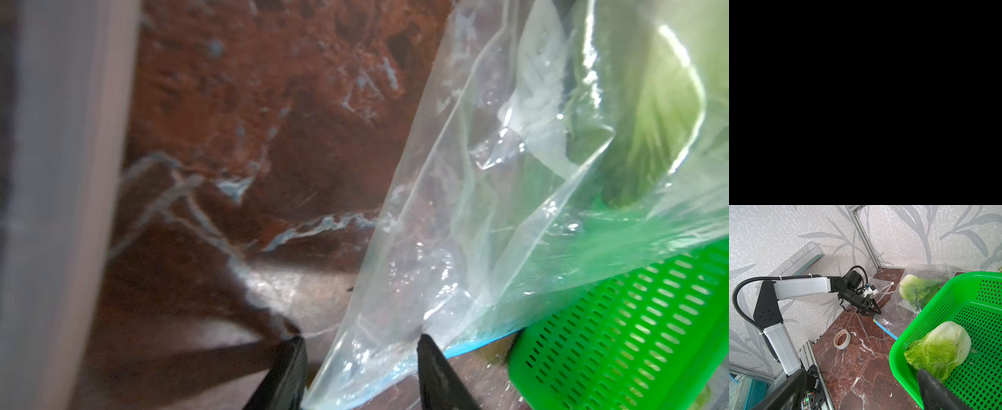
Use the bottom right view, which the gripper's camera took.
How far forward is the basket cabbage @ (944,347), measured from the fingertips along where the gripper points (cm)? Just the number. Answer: 13.9
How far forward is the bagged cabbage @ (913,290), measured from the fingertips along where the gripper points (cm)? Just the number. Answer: 36.3
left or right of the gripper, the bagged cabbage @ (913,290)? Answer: right
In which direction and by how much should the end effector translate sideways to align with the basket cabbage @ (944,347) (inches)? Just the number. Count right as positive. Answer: 7.6
